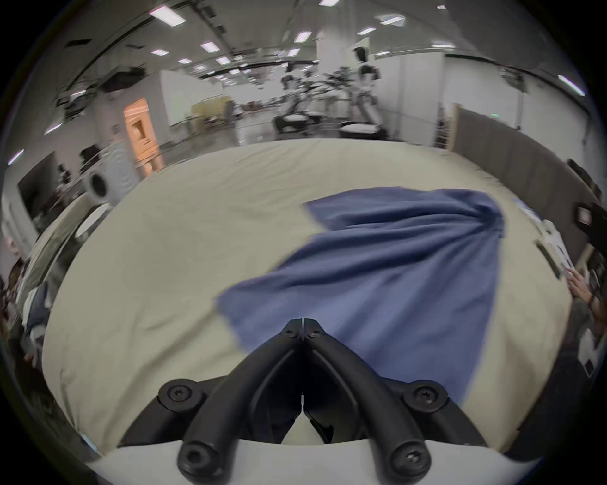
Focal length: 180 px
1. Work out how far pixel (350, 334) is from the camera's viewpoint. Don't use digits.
Fourteen centimetres
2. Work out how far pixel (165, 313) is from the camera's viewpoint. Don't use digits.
Eighteen centimetres
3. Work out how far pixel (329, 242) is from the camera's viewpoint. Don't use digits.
Twenty-three centimetres
